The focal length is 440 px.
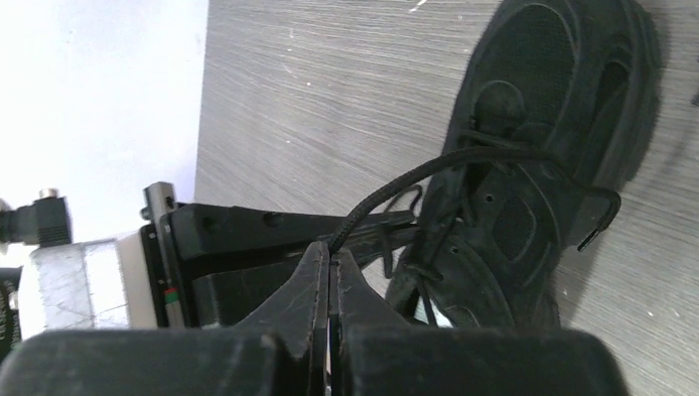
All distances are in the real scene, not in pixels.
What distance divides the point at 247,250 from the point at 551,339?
16.6cm

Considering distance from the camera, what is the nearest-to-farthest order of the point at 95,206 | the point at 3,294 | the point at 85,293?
the point at 85,293 → the point at 3,294 → the point at 95,206

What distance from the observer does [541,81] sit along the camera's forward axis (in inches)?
8.13

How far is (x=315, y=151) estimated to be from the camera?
46.2 cm

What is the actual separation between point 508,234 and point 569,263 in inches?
3.33

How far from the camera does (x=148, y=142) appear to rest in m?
0.732

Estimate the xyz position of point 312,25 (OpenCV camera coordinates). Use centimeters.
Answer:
(-3.8, -17.8, 45.0)

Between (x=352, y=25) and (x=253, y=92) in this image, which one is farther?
(x=253, y=92)

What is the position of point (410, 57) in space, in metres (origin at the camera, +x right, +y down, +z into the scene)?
(0.049, -0.113, 0.354)

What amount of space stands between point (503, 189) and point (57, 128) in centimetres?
67.8

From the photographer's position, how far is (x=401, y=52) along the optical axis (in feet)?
1.184

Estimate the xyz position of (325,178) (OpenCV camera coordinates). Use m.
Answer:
(-0.025, -0.020, 0.453)

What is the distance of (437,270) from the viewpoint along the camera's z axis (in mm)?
220

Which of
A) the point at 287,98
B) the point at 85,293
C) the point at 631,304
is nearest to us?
the point at 85,293

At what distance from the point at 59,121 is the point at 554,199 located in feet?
2.288

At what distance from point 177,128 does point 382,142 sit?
497mm

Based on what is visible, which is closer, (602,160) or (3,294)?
(3,294)

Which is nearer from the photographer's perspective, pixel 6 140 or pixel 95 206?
pixel 6 140

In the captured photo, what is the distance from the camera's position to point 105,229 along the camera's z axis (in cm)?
74.5

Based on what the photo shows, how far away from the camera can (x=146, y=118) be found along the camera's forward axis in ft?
2.345

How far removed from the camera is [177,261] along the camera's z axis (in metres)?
0.172

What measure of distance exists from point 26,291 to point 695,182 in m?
0.283

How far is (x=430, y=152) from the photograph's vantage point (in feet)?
1.132
